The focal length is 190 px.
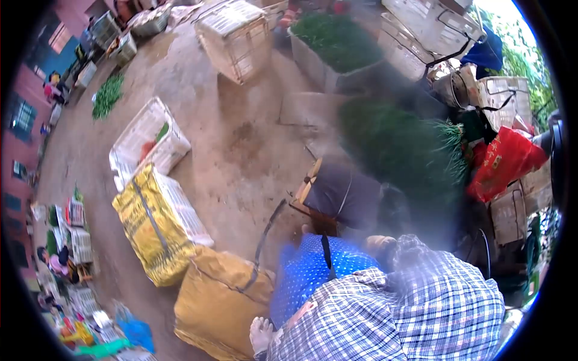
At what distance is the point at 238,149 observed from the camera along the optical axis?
4.346 feet

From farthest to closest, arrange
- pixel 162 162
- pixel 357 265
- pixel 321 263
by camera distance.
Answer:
pixel 162 162
pixel 321 263
pixel 357 265

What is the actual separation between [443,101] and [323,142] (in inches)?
37.71

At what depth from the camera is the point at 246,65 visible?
144.1 centimetres

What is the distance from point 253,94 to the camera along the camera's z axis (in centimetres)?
140.8

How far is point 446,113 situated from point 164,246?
1.963m

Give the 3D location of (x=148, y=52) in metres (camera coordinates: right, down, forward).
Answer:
(-2.011, -1.748, 1.750)

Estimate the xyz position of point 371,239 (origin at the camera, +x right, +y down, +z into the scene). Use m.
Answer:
(0.273, 0.217, 0.506)

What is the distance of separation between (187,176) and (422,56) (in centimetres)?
187.2

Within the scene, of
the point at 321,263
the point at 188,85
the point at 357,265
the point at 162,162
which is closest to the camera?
the point at 357,265

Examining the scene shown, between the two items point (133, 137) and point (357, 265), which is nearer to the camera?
point (357, 265)

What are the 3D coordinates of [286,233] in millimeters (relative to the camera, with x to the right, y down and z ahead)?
(12, 419, 1165)

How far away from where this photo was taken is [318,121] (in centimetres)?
130.2

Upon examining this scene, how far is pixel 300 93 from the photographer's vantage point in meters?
1.345

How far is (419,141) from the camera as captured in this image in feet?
2.663

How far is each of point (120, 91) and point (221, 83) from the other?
5.732ft

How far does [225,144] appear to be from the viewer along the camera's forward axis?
1.335 m

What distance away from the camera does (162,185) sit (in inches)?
37.24

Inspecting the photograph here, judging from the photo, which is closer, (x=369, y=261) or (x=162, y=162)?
(x=369, y=261)

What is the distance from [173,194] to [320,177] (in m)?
0.916

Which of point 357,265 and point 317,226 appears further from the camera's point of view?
point 317,226

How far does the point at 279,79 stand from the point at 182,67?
1.133 meters

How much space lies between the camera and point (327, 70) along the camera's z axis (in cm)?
111.4
